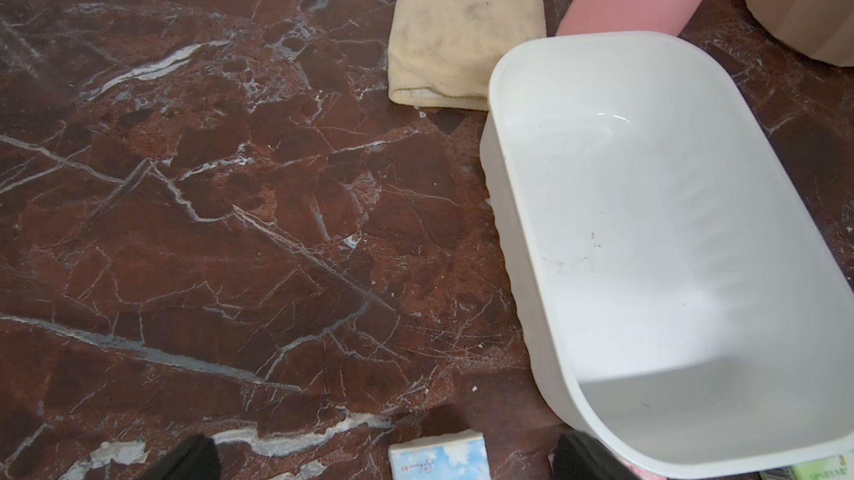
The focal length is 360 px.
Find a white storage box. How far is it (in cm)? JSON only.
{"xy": [702, 341], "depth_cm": 23.7}
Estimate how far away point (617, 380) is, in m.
0.227
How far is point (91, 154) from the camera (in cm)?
27.4
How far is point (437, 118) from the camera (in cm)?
29.4
